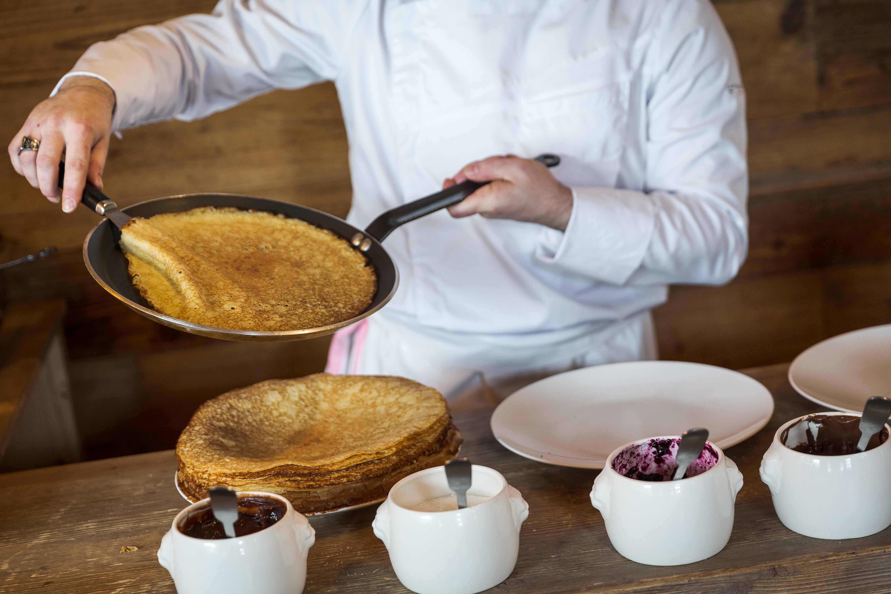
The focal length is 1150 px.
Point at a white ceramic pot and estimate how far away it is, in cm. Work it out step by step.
Position in the image: (669, 510)
Edges: (601, 514), (733, 507)
Size in the image = sqrt((733 - 601)^2 + (514 - 507)^2) = 132 px
True size: about 10.1 cm
Depth = focal length * true size / size in the image = 1150 * 10.1 / 132 = 88.0 cm
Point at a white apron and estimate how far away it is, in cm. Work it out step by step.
Position in the image: (483, 354)
Edges: (328, 359), (654, 351)
Size in the image = sqrt((654 - 328)^2 + (359 - 351)^2) = 326 px
True size: about 40.7 cm
Depth = focal length * true size / size in the image = 1150 * 40.7 / 326 = 143.6 cm
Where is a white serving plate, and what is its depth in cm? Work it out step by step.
Position in the image: (628, 409)
Edges: (492, 425), (770, 393)
Size in the image = sqrt((770 - 492)^2 + (425 - 393)^2) = 280 px
True size: about 27.7 cm
Depth = focal length * true size / size in the image = 1150 * 27.7 / 280 = 113.8 cm
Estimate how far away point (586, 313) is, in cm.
138.6
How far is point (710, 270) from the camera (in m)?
1.367
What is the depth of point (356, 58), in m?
1.404
